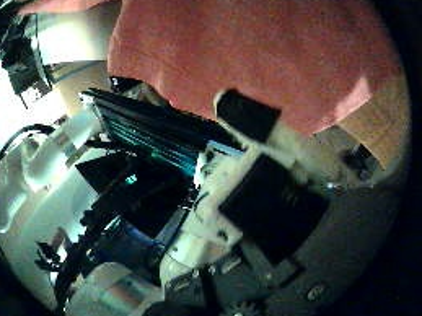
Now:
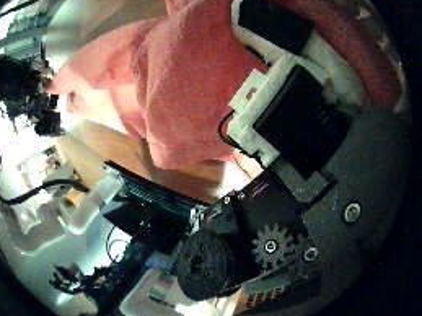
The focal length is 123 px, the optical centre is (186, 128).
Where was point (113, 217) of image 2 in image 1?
[88, 172]
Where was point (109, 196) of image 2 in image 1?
[82, 135]
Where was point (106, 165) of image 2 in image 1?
[82, 95]
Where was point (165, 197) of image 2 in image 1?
[152, 132]
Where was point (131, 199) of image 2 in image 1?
[116, 146]
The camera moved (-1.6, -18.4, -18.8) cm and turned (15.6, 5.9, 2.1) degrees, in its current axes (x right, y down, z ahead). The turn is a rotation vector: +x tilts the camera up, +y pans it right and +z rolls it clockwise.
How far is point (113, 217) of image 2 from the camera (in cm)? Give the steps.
In image 1: (88, 172)
Lens distortion: too large to triangulate
Depth by eye ≈ 44.3 cm
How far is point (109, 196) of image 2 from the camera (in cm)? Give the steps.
In image 1: (82, 135)
Lens distortion: too large to triangulate
Depth by eye ≈ 44.1 cm
